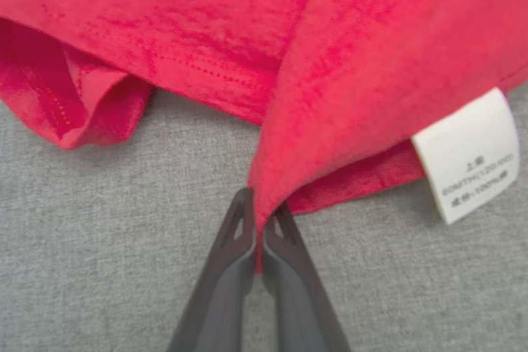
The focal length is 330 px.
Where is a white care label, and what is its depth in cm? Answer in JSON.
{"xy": [468, 156], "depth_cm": 9.0}
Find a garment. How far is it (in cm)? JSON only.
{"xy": [323, 49], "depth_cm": 9.5}
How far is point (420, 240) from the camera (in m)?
0.103
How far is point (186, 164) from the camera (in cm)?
11.8
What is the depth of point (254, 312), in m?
0.099
